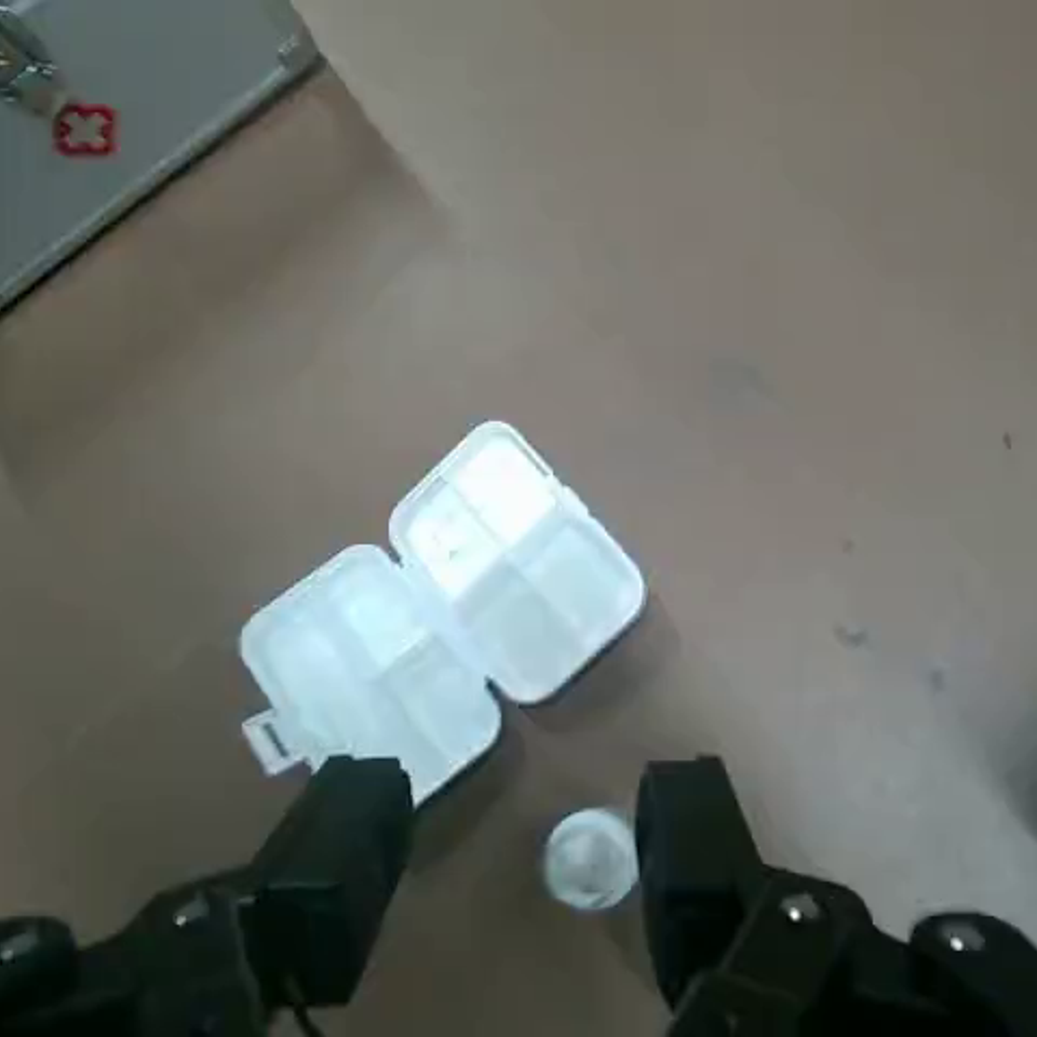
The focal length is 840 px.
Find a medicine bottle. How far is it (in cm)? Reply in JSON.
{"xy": [584, 854], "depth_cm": 30.0}
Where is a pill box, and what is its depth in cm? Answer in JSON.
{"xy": [446, 605], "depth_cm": 35.6}
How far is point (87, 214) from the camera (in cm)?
45.2
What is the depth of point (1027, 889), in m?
0.30
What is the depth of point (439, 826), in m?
0.35
